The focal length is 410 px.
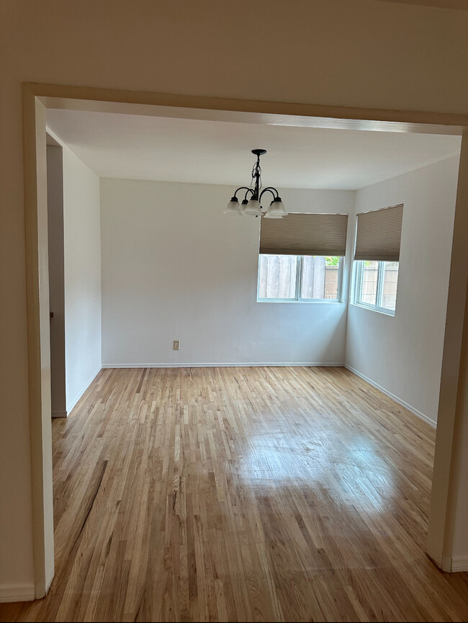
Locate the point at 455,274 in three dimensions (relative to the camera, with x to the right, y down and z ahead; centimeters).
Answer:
(109, -18, 203)

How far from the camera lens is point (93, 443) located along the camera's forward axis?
11.1ft

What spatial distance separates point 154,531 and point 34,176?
193 centimetres

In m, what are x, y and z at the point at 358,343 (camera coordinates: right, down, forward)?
(1.72, 0.45, 5.64)

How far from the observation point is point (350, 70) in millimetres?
1794

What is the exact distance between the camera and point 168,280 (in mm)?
5602

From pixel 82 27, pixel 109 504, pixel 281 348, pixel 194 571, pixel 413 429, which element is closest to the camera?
pixel 82 27

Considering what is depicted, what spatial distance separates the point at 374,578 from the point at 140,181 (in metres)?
4.92

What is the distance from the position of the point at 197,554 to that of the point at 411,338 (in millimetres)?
3197

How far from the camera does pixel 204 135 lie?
3248 millimetres

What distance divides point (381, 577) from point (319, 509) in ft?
1.88

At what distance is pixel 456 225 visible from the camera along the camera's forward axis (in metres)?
2.04

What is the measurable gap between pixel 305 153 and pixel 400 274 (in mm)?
1784

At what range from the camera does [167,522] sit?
239 cm

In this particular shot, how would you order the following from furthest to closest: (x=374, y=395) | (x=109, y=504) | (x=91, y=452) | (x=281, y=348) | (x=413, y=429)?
(x=281, y=348)
(x=374, y=395)
(x=413, y=429)
(x=91, y=452)
(x=109, y=504)

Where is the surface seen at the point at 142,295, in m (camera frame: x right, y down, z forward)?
(-1.24, -0.22, 5.59)

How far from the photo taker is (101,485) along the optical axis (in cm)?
276

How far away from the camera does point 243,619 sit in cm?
176

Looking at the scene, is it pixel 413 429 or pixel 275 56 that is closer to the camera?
pixel 275 56

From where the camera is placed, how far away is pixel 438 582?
201 centimetres

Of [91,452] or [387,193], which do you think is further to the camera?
[387,193]

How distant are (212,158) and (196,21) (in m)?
2.38

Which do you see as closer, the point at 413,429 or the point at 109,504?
the point at 109,504
